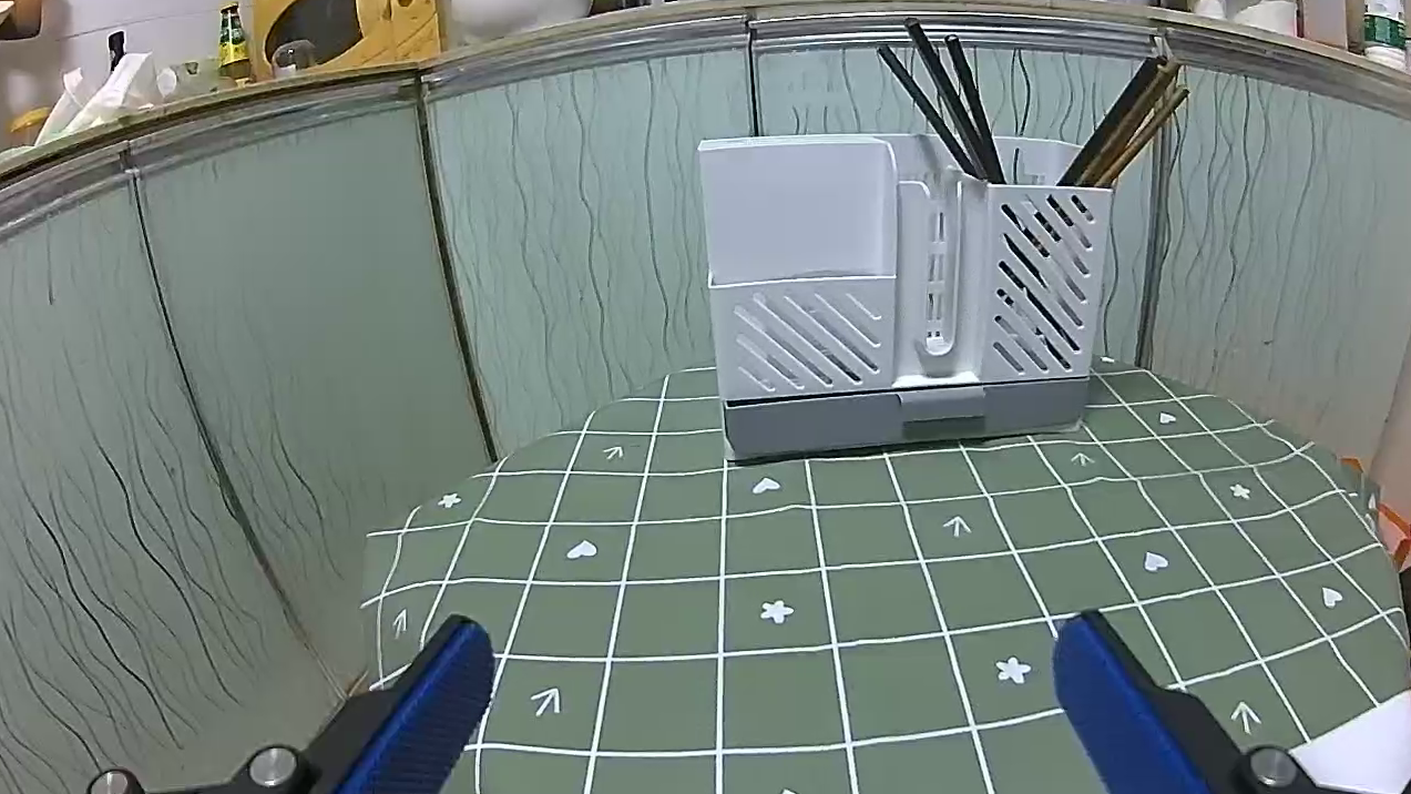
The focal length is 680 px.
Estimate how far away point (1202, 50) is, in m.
0.527
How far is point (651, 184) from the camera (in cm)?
74.7
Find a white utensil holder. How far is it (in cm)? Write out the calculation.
Position in the image: (964, 329)
Opposite edges: (905, 135), (921, 438)
Size in the image = √((921 − 905)² + (438 − 135)²) = 303 px
Physical size ≈ 17.9 cm
Depth = focal length × physical size ÷ size in the image = 680 × 17.9 ÷ 303 = 40.2 cm
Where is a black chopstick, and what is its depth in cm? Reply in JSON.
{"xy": [964, 74], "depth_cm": 31.0}
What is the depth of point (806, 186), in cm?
35.7
